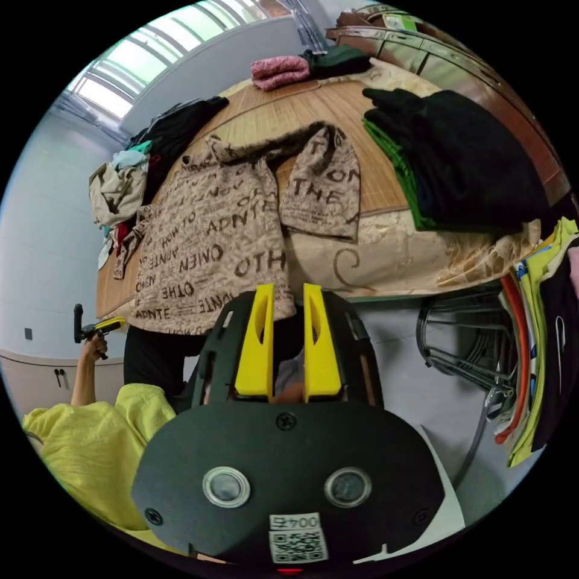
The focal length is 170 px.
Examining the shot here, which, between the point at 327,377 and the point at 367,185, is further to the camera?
the point at 367,185

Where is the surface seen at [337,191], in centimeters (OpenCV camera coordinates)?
(8.8, -18.1, 25.8)

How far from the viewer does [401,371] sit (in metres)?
0.66

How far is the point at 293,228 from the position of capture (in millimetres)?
279

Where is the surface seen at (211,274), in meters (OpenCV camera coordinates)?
(-0.159, -0.043, 0.331)

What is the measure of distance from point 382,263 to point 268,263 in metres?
0.19

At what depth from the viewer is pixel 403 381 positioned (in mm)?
653

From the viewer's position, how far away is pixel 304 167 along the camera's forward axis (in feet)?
0.85

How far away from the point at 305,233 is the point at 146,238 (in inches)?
24.42

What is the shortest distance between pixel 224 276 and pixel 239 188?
0.21 metres

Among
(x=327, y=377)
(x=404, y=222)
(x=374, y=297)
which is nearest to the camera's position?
(x=327, y=377)

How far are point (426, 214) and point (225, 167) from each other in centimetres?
49.7

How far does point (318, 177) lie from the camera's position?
10.62 inches

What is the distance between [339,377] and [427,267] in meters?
0.31

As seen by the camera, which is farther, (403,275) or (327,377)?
(403,275)

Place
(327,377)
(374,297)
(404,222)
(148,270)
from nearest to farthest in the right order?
(327,377)
(404,222)
(374,297)
(148,270)

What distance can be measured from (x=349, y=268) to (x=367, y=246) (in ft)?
0.16

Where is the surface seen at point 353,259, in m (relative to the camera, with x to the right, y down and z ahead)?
(0.111, -0.058, 0.264)

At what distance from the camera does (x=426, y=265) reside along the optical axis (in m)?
0.25

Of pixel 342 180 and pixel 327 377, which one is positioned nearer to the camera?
pixel 327 377

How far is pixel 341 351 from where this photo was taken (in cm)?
7.3

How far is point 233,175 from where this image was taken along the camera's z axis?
36.3 cm

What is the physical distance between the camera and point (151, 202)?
58.3 cm
